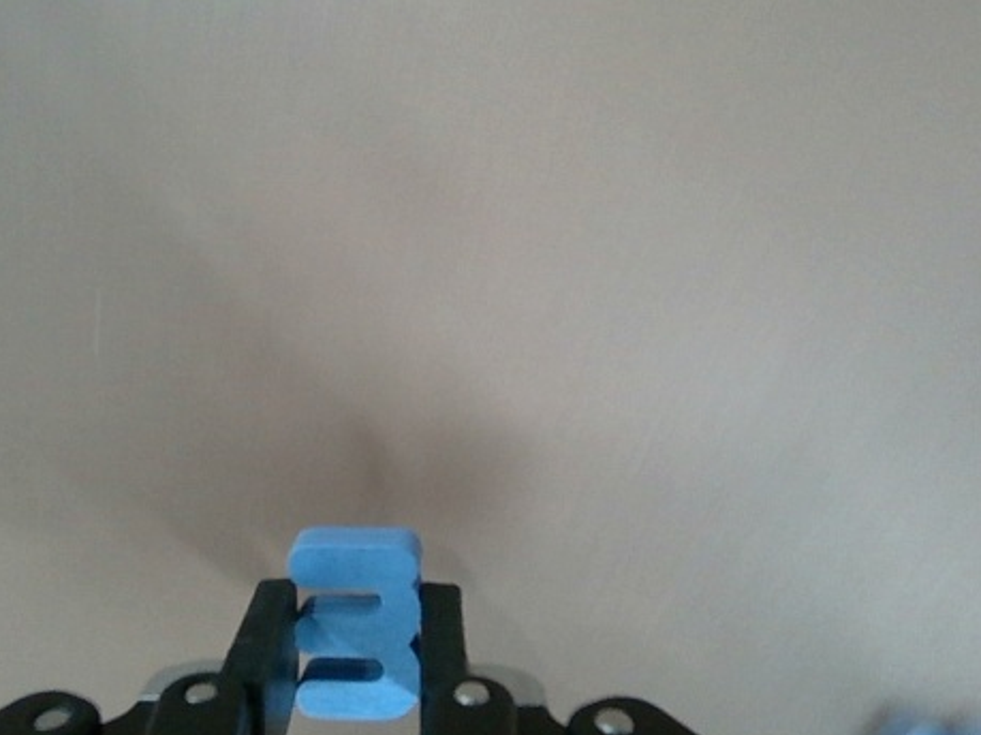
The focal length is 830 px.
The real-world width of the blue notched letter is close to 0.023m.
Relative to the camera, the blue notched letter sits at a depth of 0.149m.
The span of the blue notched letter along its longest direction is 0.036m.
